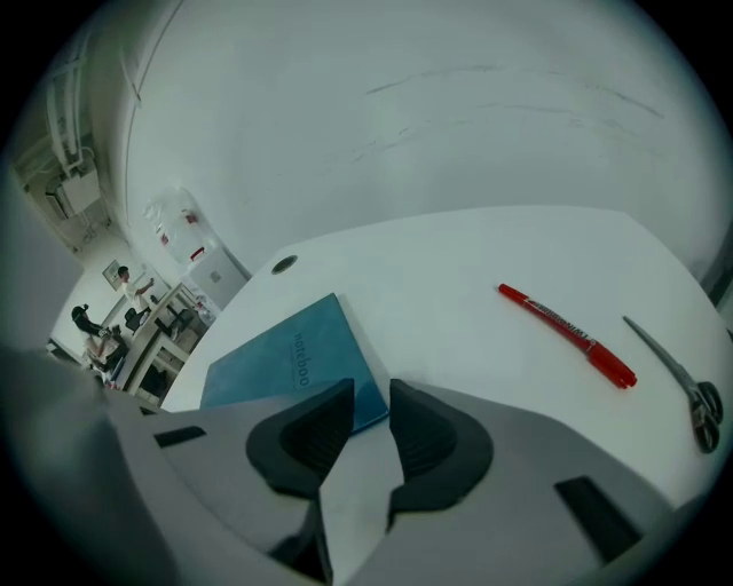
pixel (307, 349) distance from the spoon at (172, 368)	not in frame
true distance the notebook at (286, 366) to pixel (423, 163)	55.0 centimeters
